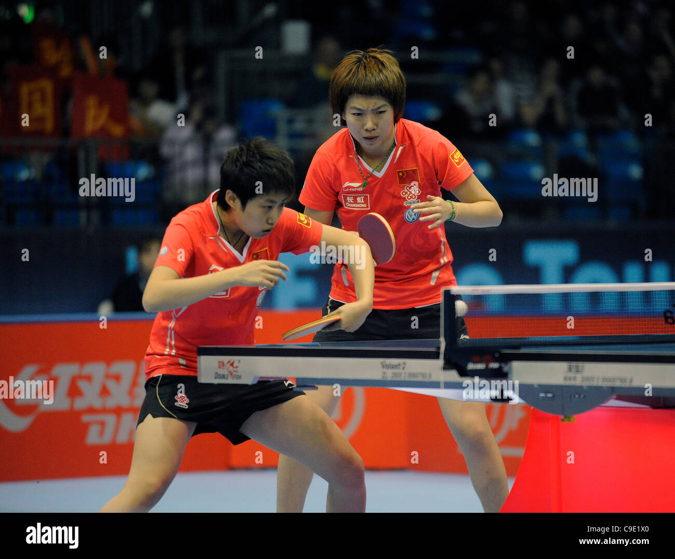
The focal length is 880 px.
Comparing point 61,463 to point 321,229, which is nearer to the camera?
point 321,229

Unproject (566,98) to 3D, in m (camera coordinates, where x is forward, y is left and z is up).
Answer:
(10.13, -2.63, 2.07)

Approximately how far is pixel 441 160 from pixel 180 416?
1482mm

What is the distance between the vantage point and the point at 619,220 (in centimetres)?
887

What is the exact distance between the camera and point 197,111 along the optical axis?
859cm

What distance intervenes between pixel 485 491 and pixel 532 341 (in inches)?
34.7

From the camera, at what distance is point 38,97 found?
822cm

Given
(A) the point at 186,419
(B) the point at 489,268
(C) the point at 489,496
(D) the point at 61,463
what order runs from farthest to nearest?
(B) the point at 489,268
(D) the point at 61,463
(C) the point at 489,496
(A) the point at 186,419

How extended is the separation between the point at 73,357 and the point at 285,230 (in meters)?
3.09

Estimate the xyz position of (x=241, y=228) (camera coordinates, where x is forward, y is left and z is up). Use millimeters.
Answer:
(2977, 322, 173)

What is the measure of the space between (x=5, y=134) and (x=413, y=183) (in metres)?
5.78

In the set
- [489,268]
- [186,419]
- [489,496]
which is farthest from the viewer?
[489,268]

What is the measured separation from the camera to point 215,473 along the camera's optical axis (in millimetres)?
5980

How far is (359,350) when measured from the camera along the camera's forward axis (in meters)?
2.61

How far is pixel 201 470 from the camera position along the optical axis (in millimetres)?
5977

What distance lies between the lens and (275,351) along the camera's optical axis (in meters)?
2.68

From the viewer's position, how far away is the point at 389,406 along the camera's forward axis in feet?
19.9

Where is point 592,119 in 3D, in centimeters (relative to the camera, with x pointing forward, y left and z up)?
(938, -270, 170)

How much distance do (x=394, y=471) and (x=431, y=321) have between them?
263 centimetres

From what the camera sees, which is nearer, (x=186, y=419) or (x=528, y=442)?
(x=186, y=419)

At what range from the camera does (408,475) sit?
19.4 feet

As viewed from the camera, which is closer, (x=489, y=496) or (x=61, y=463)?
(x=489, y=496)

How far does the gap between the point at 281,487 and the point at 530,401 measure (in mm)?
1183
